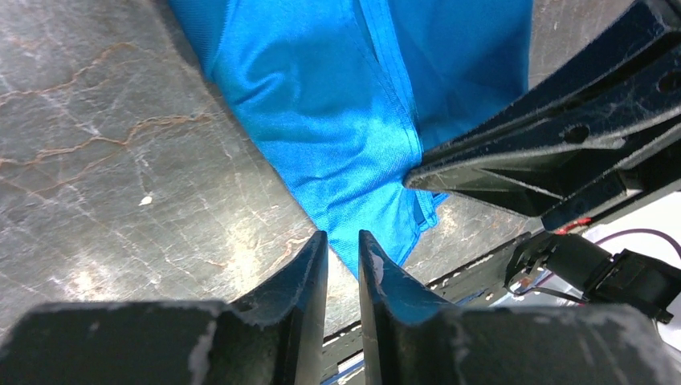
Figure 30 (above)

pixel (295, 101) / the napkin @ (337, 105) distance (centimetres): 2.0
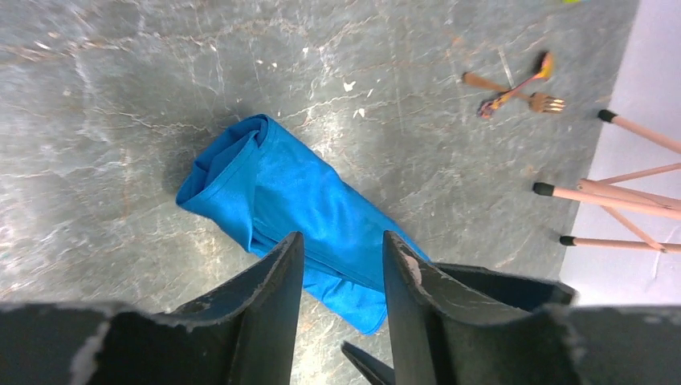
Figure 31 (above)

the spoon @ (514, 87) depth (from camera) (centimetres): 41.3
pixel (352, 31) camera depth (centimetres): 26.1
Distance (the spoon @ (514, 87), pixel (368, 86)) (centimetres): 22.7
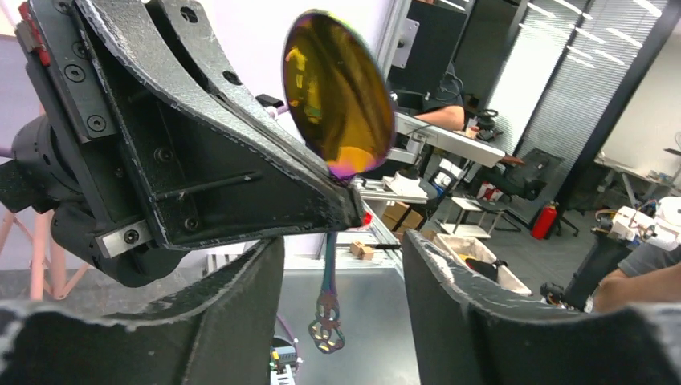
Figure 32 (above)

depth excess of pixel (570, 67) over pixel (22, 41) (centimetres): 294.0
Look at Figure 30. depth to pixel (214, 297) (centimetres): 18.5
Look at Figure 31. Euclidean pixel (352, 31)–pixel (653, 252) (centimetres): 70.0
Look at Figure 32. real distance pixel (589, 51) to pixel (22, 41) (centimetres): 379.1
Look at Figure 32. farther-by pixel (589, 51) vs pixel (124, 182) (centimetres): 282.2
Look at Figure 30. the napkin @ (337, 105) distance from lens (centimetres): 15.4
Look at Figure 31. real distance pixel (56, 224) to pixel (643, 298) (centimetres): 86.9
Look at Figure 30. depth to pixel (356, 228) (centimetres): 20.5
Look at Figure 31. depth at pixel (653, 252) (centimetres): 62.3
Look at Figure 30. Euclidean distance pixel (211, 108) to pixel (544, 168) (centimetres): 15.9
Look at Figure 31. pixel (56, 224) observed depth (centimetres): 18.4
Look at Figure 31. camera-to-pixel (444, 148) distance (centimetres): 36.9
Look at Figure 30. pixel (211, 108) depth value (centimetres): 13.4
